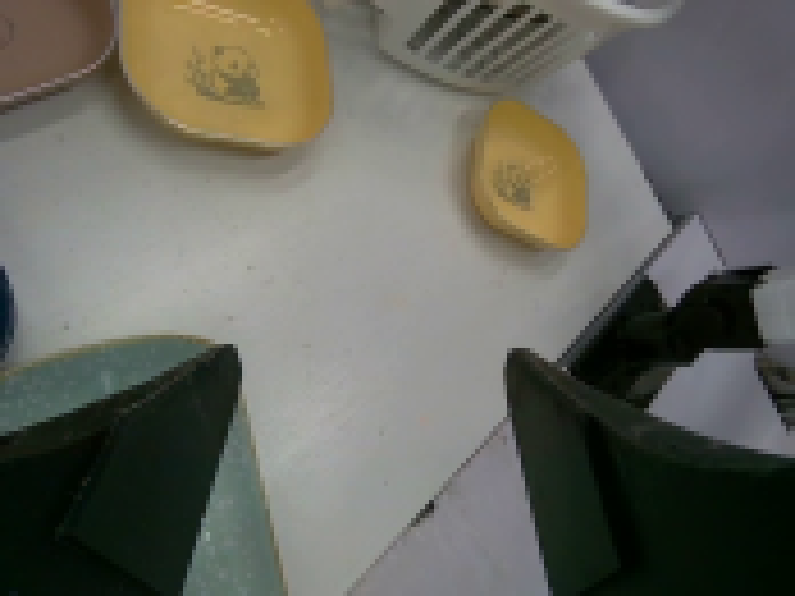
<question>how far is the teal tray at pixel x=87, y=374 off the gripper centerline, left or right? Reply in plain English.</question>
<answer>15.8 cm left, more or less.</answer>
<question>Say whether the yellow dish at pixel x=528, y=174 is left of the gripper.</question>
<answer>No</answer>
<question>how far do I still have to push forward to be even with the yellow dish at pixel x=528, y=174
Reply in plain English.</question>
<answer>Close to 35.5 cm.</answer>
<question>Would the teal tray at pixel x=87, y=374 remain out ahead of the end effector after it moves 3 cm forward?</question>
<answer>Yes</answer>
